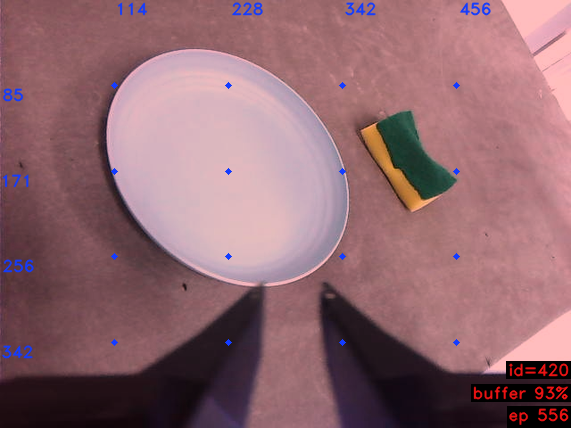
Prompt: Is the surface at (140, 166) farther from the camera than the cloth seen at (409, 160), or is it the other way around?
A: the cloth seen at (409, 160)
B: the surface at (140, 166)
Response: A

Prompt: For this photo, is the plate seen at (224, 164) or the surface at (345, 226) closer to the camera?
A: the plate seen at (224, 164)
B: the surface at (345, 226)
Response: A

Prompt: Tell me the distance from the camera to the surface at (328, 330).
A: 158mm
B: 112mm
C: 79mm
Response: B

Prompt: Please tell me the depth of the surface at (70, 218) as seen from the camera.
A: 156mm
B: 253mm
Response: B

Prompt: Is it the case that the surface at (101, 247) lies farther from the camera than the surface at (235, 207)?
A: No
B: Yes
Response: A

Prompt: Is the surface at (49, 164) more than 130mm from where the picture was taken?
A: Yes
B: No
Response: A

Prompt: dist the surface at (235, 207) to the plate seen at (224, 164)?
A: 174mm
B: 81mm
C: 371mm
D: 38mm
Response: D

